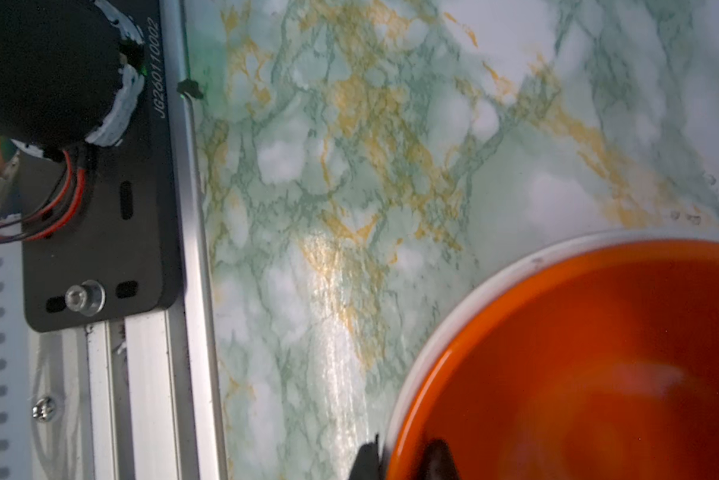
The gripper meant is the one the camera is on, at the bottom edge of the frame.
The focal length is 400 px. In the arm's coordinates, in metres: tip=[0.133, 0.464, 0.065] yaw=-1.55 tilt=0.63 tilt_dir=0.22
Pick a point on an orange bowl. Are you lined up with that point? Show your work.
Orange bowl: pixel (675, 401)
Going straight down, the gripper lands at: (408, 408)
Offset right in the image ≈ 0.074 m
Offset up in the image ≈ 0.012 m
Image right, in the arm's axes = (cos(yaw), sin(yaw)) = (cos(-1.55), sin(-1.55)) = (0.021, -1.000)
Image up, in the arm's axes = (-sin(yaw), cos(yaw)) = (1.000, 0.021)
Move = offset right × image right + offset up × image up = 0.074 × (0.021, -1.000) + 0.012 × (1.000, 0.021) = (0.014, -0.074) m
New position = tip + move = (0.133, 0.464) + (0.014, -0.074) = (0.147, 0.390) m
Distance to move = √(0.014² + (-0.074)²) = 0.075 m
Lined up (within 0.02 m)? 0.075 ≥ 0.02, so no
